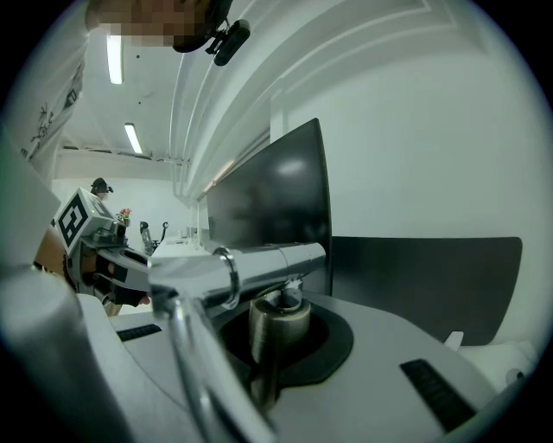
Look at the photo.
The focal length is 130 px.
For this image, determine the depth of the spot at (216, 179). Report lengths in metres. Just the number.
1.879
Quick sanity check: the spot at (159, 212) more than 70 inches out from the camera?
yes
